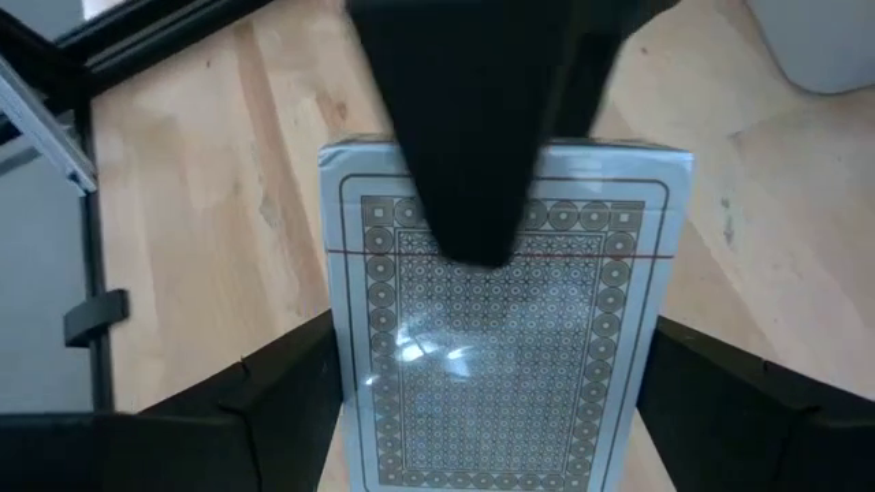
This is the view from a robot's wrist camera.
From the look of it, the wrapped card deck is 3 in from the camera.
